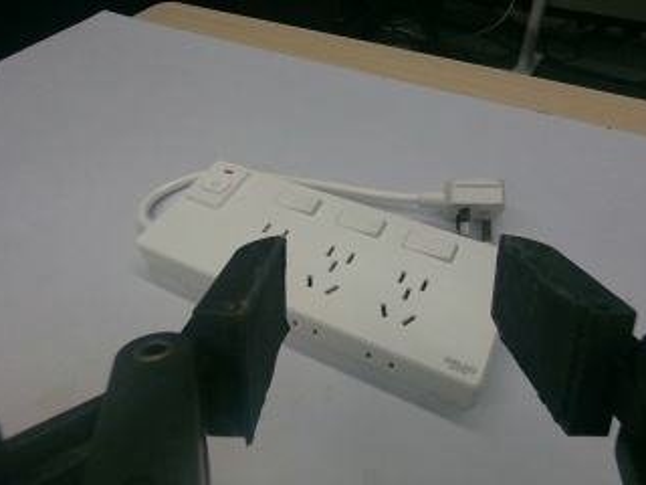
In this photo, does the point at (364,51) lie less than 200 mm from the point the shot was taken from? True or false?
false
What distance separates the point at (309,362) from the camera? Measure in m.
approximately 0.235 m
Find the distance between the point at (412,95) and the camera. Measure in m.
approximately 0.393 m
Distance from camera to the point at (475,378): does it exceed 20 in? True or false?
false
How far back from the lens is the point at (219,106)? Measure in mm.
approximately 410 mm
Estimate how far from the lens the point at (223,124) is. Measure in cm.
approximately 38.9 cm
